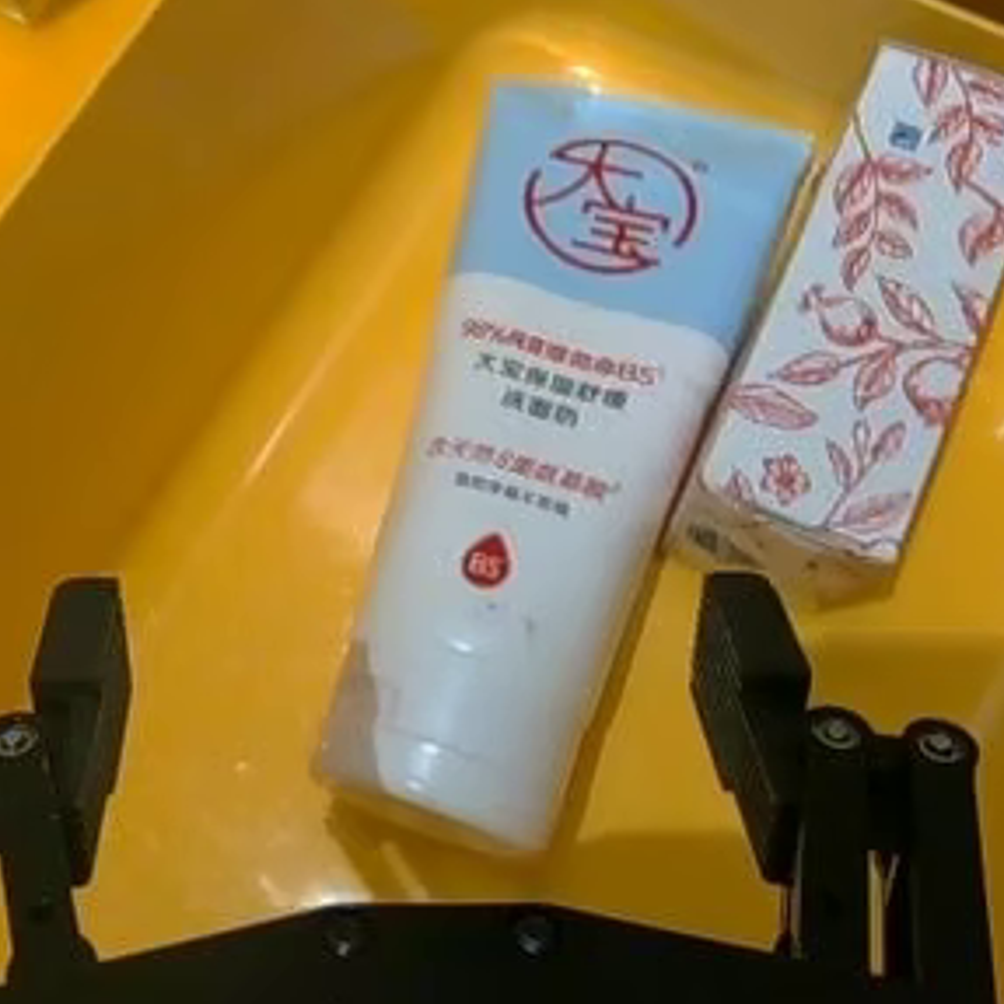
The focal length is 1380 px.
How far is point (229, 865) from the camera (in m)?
0.297
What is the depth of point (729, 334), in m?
0.290
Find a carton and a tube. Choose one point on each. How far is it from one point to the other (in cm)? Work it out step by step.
Carton: at (872, 306), depth ≈ 24.6 cm
Tube: at (550, 449), depth ≈ 27.2 cm
Difference in the image plane ≈ 6.0 cm
Depth difference = 27.2 - 24.6 = 2.6 cm
Distance = sqrt(difference in the image plane^2 + depth difference^2) = sqrt(6.0^2 + 2.6^2) = 6.5 cm
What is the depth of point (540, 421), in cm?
27.6
